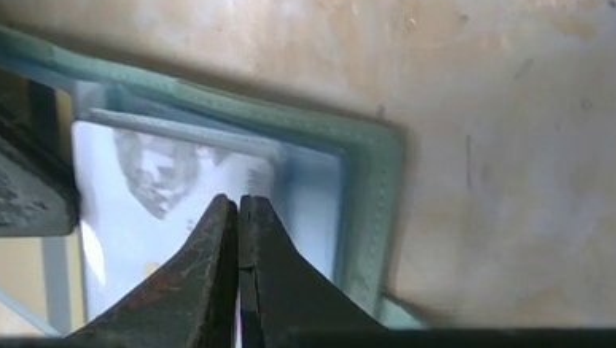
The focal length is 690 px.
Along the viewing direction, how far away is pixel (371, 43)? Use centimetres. 14.9
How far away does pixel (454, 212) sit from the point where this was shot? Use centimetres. 15.1
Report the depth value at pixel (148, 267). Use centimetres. 17.5
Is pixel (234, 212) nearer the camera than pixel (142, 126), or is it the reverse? pixel (234, 212)
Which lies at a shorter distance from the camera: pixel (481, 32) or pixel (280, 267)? pixel (280, 267)
